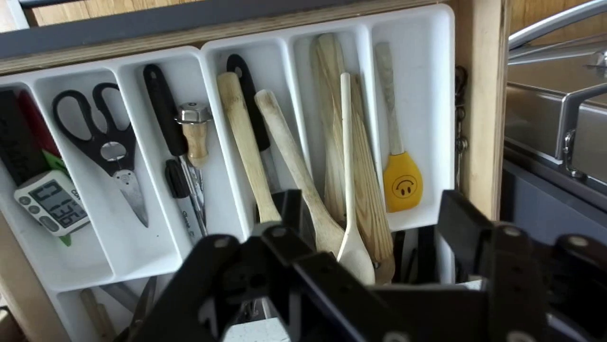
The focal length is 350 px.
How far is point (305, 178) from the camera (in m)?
0.436
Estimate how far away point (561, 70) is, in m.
0.457
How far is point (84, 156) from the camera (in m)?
0.432
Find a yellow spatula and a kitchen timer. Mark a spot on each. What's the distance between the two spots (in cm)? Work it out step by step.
Yellow spatula: at (403, 185), depth ≈ 49.0 cm
Kitchen timer: at (52, 202), depth ≈ 44.7 cm
Offset in the image plane ≈ 46.4 cm
Depth offset = 49.0 - 44.7 = 4.3 cm
Straight-line distance = √(offset in the image plane² + depth offset²) = √(46.4² + 4.3²) = 46.6 cm
